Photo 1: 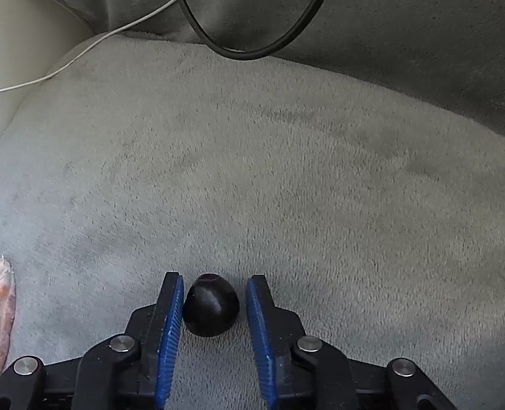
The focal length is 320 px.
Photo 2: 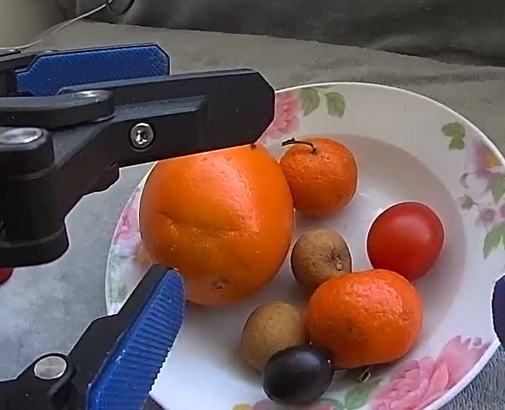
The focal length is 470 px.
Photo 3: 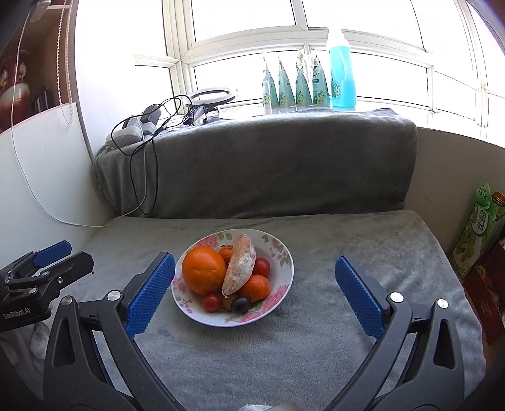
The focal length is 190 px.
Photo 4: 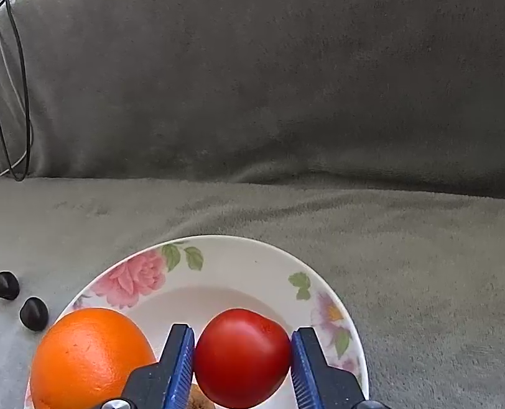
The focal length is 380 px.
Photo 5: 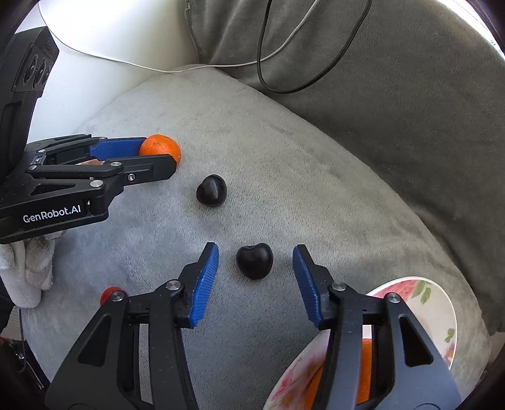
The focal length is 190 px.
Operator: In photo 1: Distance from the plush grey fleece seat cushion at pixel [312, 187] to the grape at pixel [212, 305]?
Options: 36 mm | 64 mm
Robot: 64 mm
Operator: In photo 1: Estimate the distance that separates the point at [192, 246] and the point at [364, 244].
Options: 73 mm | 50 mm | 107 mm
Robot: 73 mm
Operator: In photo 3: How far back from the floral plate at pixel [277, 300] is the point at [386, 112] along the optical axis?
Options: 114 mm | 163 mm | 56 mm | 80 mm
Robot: 114 mm
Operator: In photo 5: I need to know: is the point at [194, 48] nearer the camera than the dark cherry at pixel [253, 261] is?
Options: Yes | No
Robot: No
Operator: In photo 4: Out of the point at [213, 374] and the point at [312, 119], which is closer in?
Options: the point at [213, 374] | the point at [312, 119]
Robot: the point at [213, 374]
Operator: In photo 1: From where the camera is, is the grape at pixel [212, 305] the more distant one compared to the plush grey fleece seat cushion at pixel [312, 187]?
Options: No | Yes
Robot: No
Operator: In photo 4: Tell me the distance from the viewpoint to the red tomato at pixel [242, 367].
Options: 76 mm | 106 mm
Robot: 106 mm
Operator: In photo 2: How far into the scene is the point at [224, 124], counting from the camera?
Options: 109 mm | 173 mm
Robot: 109 mm
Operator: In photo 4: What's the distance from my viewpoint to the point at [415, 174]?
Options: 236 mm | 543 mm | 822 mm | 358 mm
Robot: 236 mm
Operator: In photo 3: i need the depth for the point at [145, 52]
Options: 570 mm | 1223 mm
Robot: 570 mm
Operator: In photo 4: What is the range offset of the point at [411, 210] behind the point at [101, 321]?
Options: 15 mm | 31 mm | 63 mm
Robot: 63 mm
